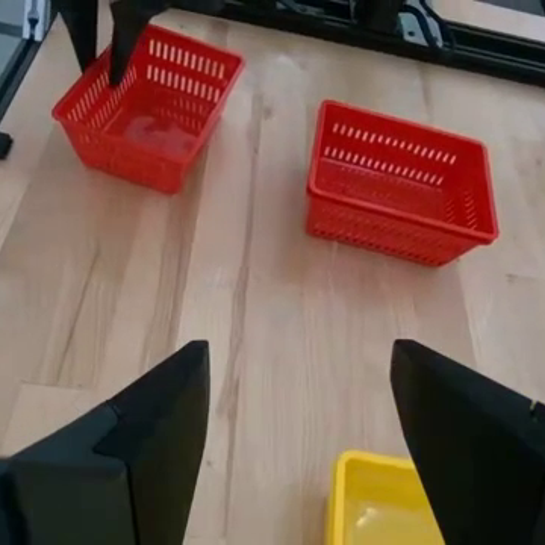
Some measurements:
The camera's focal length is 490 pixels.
- sideways move to the yellow basket @ (x=380, y=513): right by 6.9 centimeters
- axial distance tip to the yellow basket @ (x=380, y=513): 13.6 centimeters
- measured fingertip distance to the red basket @ (x=400, y=196): 38.4 centimeters
